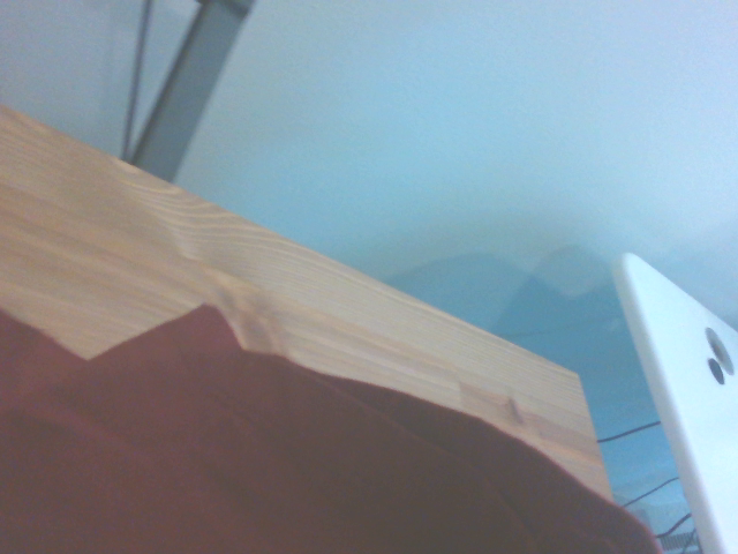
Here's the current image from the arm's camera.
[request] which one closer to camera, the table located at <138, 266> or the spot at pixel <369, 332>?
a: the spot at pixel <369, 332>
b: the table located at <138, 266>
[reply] b: the table located at <138, 266>
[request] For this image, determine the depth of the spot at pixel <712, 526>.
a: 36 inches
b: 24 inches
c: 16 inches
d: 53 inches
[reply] b: 24 inches
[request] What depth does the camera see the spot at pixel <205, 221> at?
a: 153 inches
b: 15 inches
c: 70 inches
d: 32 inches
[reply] b: 15 inches
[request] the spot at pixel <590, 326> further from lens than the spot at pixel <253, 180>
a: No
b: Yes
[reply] b: Yes
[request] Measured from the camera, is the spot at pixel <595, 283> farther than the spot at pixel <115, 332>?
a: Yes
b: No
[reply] a: Yes
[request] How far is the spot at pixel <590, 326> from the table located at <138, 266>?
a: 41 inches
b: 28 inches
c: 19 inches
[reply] b: 28 inches
